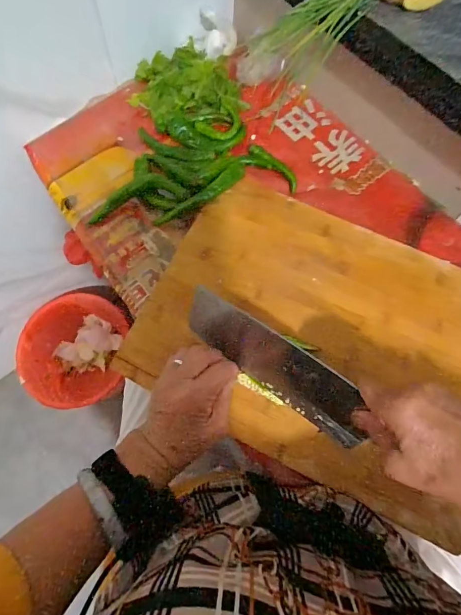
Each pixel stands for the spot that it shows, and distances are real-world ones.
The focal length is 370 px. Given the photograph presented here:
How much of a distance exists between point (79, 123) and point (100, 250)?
0.22 m

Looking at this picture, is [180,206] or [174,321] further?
[180,206]

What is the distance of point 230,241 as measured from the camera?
0.45 meters

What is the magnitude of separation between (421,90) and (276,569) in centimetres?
48.1

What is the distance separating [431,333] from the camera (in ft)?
1.41

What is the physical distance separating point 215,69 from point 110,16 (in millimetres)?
152

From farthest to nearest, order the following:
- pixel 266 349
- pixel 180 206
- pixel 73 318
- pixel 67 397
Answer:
1. pixel 73 318
2. pixel 67 397
3. pixel 180 206
4. pixel 266 349

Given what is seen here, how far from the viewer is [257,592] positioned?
0.22 meters

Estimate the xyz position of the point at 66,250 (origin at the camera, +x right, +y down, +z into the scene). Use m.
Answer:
(-0.272, -0.095, 0.585)

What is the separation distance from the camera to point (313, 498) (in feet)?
1.17

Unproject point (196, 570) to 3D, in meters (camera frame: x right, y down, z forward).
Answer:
(-0.021, 0.160, 0.225)

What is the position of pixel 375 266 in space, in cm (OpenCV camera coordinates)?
(17.1, -4.9, 44.5)

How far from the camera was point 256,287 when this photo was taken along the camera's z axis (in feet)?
1.44

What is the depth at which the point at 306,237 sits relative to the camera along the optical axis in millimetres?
457

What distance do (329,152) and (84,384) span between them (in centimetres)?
69.7

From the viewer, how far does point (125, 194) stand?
46.3 centimetres

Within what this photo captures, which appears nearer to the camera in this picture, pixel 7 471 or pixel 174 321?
pixel 174 321

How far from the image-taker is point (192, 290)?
429 millimetres

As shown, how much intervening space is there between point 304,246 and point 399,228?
137 mm

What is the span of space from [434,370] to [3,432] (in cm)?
101.7

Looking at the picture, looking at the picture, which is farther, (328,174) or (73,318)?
(73,318)

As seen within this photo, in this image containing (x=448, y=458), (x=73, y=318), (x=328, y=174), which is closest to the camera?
(x=448, y=458)

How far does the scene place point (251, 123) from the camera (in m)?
0.53
